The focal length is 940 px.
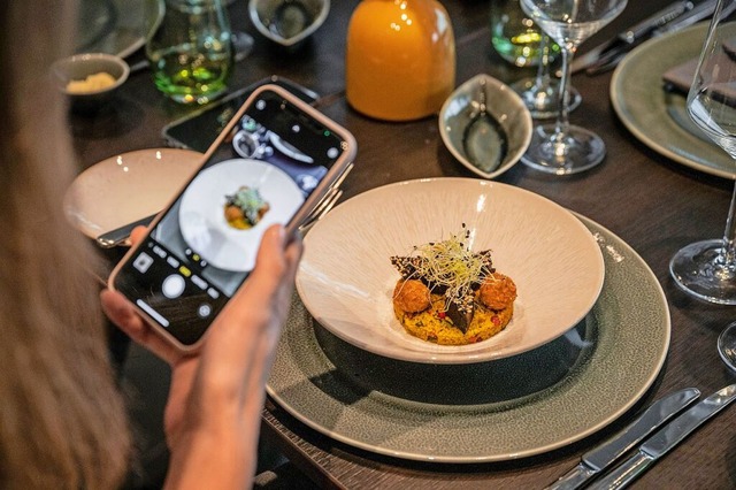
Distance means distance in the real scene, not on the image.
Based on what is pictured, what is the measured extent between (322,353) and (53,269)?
29 centimetres

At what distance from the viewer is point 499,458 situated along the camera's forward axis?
71 centimetres

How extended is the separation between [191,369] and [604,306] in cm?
37

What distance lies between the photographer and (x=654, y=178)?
1.05m

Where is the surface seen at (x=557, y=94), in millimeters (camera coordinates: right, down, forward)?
(246, -195, 1219)

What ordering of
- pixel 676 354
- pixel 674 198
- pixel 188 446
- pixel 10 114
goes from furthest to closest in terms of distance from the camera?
1. pixel 674 198
2. pixel 676 354
3. pixel 188 446
4. pixel 10 114

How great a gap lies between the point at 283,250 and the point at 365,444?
16 cm

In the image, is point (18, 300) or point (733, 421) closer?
point (18, 300)

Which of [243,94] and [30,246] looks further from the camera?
[243,94]

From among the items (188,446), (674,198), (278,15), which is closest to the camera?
(188,446)

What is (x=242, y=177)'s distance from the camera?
0.82m

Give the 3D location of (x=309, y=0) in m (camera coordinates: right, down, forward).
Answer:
(-0.08, -0.35, 1.33)

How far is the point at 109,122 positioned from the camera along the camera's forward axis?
117 cm

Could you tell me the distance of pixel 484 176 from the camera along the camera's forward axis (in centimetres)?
103

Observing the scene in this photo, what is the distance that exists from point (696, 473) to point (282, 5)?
2.91ft

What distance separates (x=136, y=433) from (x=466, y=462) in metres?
0.62

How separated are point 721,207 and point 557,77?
338 mm

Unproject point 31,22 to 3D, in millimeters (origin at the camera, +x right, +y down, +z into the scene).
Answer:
(-175, -116, 488)

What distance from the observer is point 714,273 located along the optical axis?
0.92 metres

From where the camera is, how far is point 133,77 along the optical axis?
1.27 m

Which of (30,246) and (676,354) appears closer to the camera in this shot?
(30,246)

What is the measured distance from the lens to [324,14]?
1.32 metres

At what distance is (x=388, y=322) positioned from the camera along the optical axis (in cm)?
84
